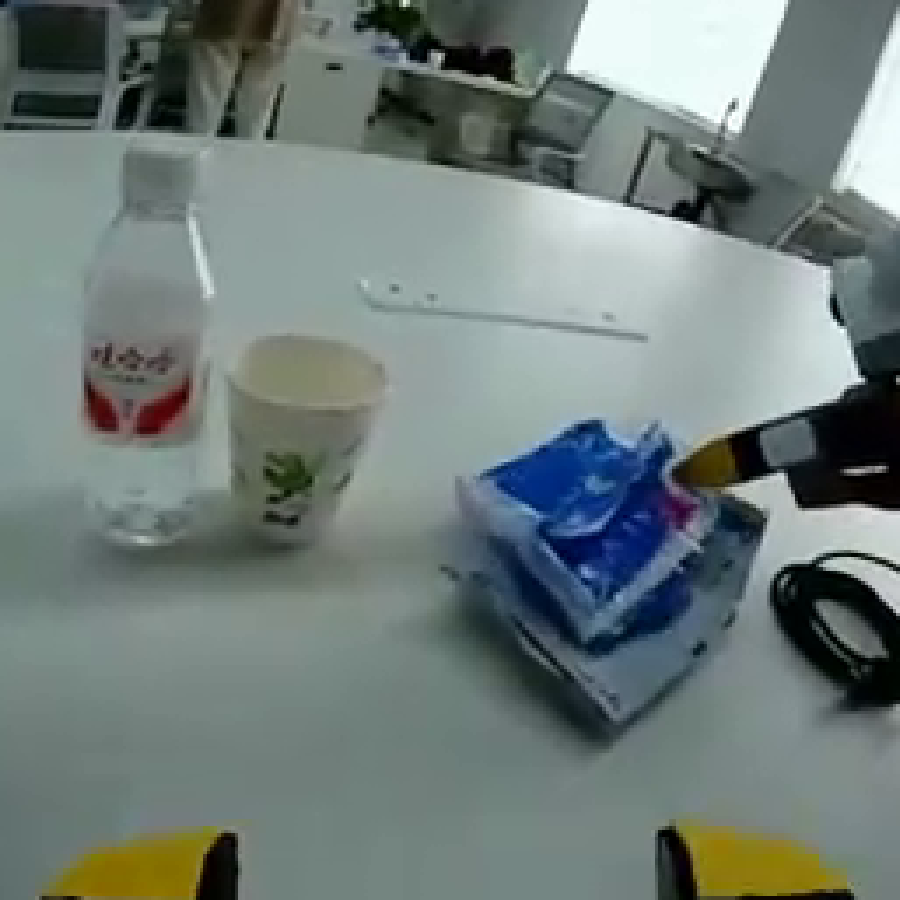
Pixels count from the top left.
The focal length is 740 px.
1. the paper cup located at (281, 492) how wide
5.9 centimetres
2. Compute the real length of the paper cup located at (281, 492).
9.3 centimetres
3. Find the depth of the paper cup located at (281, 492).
31.9 centimetres
